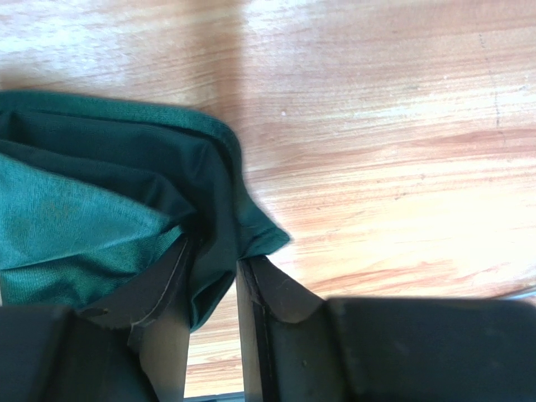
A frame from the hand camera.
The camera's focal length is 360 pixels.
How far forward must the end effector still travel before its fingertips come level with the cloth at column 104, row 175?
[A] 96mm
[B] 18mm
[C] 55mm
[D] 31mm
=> [B]
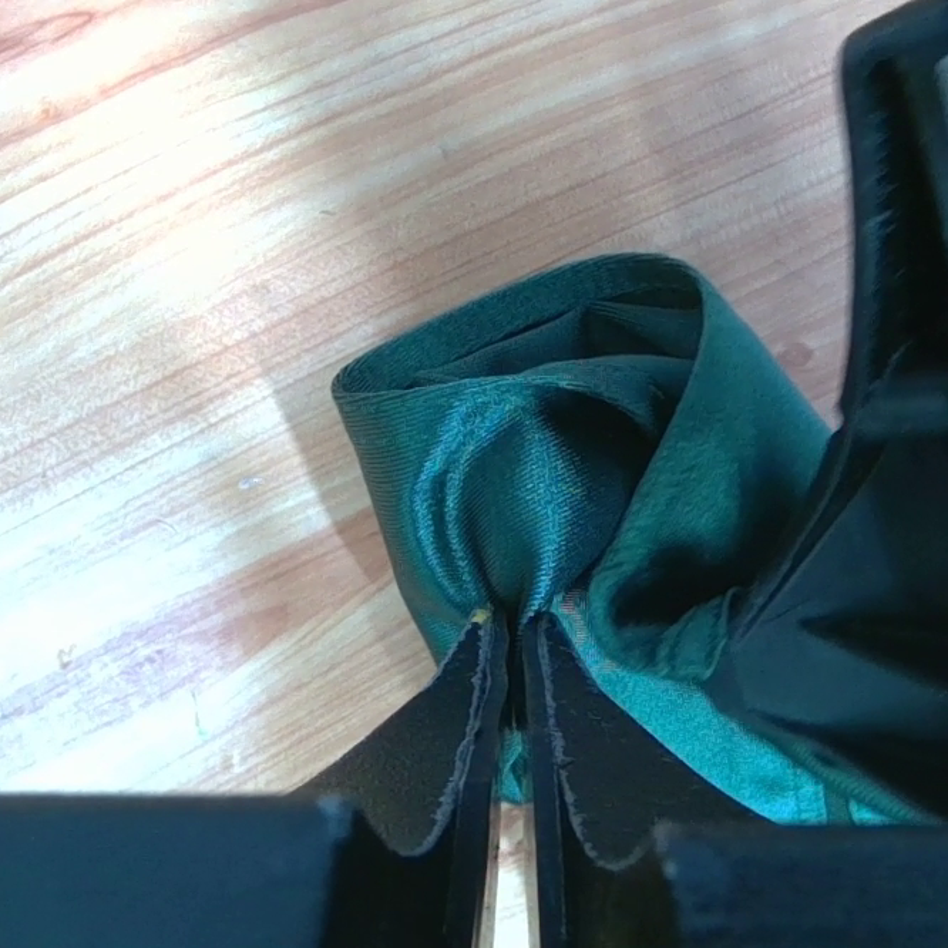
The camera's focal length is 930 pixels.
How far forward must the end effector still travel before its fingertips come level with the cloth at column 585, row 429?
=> 27mm
